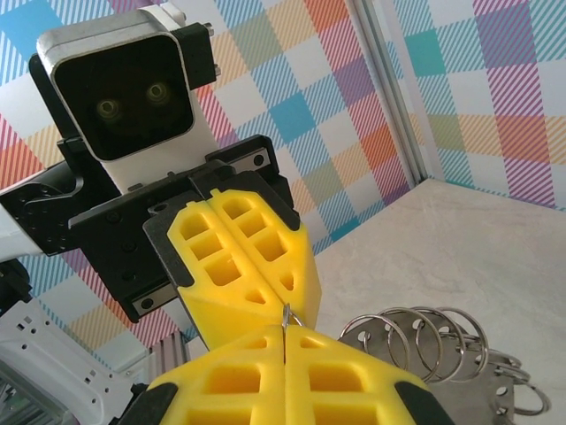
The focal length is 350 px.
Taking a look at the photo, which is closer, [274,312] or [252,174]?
[274,312]

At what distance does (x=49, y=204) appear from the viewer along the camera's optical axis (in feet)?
0.763

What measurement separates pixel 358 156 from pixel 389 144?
9.4 centimetres

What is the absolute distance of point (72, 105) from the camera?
0.114m

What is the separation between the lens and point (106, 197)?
0.245 metres

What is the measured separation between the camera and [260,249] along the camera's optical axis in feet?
0.407

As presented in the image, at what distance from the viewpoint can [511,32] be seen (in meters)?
0.527

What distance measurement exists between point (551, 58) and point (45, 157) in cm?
85.2

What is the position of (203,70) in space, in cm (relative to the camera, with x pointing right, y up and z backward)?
(-3.1, 5.9, -14.2)

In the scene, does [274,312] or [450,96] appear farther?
[450,96]

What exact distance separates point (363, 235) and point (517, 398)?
0.443 metres

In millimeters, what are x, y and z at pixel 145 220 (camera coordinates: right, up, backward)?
(-58, -3, -150)

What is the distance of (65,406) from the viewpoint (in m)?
0.432

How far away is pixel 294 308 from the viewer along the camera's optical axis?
0.107 m

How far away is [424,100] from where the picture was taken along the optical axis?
772 millimetres

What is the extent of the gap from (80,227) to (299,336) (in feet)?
0.342

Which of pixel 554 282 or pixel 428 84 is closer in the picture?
pixel 554 282
